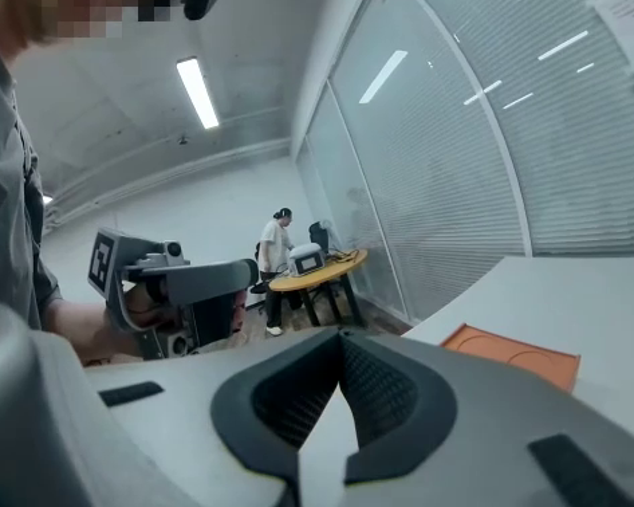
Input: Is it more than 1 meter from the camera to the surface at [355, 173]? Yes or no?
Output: yes
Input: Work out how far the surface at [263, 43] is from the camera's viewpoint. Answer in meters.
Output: It's about 1.782 meters away.
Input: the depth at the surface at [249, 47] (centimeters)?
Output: Approximately 179.4 centimeters.
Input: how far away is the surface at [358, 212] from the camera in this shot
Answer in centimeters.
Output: It's roughly 192.4 centimeters from the lens.
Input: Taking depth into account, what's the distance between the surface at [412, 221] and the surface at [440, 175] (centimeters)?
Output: ~41.3 centimeters
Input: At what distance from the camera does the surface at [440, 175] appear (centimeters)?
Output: The surface at [440, 175] sits about 87.7 centimeters away.
